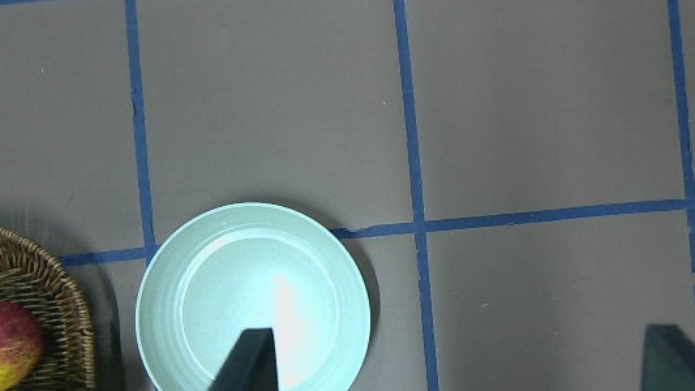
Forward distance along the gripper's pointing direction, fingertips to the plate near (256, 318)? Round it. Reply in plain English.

Ignoring sideways offset, the plate near (256, 318) is ahead of the fingertips along the approach axis by 34 centimeters.

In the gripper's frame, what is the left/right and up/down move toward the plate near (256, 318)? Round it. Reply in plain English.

To line the gripper up with the plate near (256, 318) in its own frame, it should move 16 centimeters left and 15 centimeters down.

